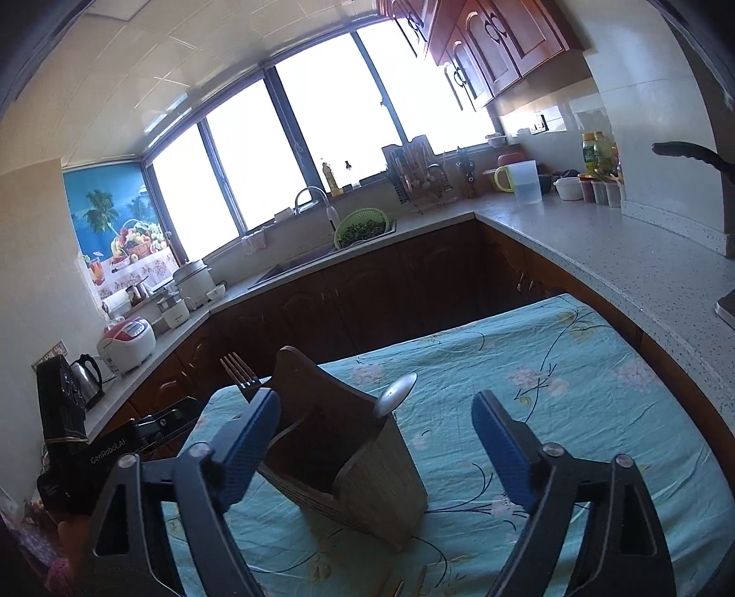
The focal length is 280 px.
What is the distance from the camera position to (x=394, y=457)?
17.7 centimetres

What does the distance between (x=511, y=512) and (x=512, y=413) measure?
11.8cm

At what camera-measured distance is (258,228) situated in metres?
1.83

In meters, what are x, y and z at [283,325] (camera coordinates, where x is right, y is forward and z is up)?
(-0.448, 1.365, -0.054)

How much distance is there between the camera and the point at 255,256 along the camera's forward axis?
177.4 cm

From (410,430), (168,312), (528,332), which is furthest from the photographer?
(168,312)

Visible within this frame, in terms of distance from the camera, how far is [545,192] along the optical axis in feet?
3.16

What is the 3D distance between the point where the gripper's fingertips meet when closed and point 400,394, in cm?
4.0

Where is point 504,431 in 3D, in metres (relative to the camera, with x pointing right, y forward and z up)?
(0.045, 0.083, -0.040)

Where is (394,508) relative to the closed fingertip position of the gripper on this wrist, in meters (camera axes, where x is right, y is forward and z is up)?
(0.015, 0.048, -0.110)

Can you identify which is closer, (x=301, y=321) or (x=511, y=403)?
(x=511, y=403)

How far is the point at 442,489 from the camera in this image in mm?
232

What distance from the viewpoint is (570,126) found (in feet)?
2.64

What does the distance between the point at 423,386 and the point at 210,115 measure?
7.769 ft

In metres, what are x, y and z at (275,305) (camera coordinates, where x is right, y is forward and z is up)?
(-0.476, 1.319, 0.046)

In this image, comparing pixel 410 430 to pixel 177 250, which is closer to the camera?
pixel 410 430

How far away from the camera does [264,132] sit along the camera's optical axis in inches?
62.44

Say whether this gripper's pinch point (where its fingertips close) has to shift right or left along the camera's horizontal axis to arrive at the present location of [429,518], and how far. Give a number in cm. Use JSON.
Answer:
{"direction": "right", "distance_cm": 5.1}

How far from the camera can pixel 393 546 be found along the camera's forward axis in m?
0.19

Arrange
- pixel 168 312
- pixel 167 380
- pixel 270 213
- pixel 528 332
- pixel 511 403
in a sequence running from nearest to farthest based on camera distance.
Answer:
pixel 511 403 < pixel 528 332 < pixel 167 380 < pixel 168 312 < pixel 270 213

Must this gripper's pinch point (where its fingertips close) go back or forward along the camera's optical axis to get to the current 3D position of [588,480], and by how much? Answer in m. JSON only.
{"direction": "back", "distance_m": 0.075}

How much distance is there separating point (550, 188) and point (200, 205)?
2.30 m

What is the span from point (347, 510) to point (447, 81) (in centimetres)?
205.0

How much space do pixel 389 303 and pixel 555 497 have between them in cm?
124.8

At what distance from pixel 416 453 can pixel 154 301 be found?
1.88 meters

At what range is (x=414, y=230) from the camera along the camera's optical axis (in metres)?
1.14

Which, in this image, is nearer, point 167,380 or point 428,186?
point 167,380
